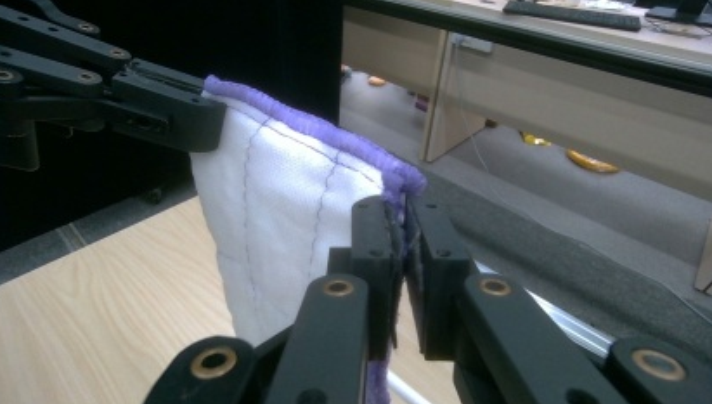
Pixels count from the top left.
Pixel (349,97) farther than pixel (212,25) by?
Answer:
approximately 1.25 meters
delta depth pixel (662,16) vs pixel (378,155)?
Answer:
approximately 1.22 meters
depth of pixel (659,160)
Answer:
approximately 1.25 meters
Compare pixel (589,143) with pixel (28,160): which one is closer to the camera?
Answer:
pixel (28,160)
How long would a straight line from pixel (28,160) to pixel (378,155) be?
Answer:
approximately 0.12 meters
